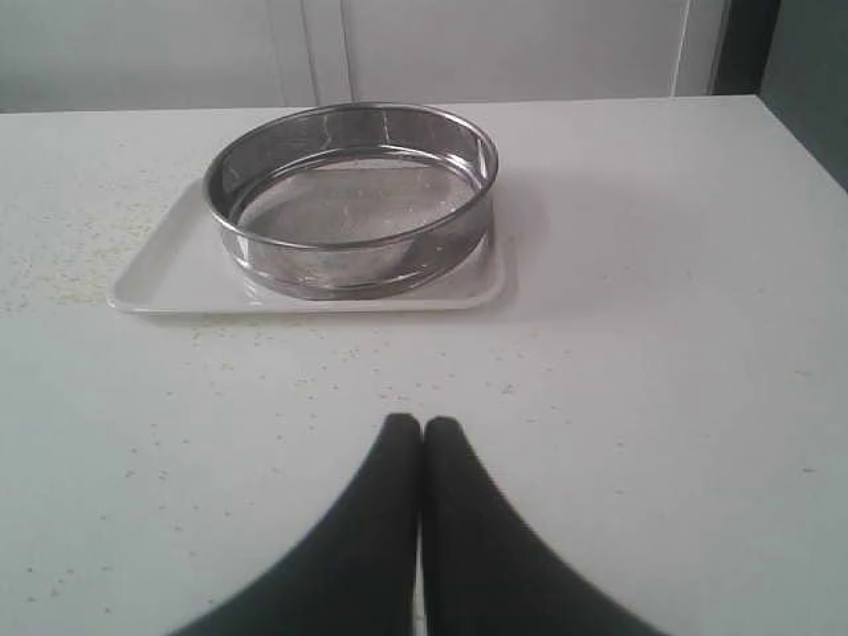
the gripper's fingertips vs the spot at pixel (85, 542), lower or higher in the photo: Higher
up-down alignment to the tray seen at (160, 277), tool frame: Down 7.9cm
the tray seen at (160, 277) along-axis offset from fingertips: 33.1cm
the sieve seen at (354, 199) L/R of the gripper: Left
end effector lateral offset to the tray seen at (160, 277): Left 17.7cm
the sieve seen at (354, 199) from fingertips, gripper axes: Left 4.9cm / down 4.3cm / forward 41.7cm
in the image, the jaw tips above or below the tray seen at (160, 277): Below
